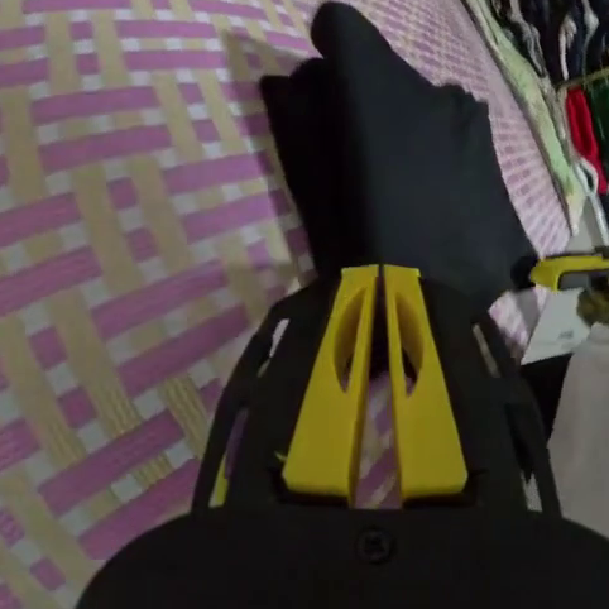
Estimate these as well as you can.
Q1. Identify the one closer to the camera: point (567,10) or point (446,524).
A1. point (446,524)

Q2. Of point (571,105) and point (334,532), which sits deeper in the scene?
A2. Point (571,105) is the farther one.

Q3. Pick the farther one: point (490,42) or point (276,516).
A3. My answer is point (490,42).

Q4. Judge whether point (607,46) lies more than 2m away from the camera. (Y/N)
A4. N.

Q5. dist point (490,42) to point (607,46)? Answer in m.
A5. Somewhere around 0.604m.

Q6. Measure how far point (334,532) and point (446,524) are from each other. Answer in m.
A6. Roughly 0.018m in a straight line.

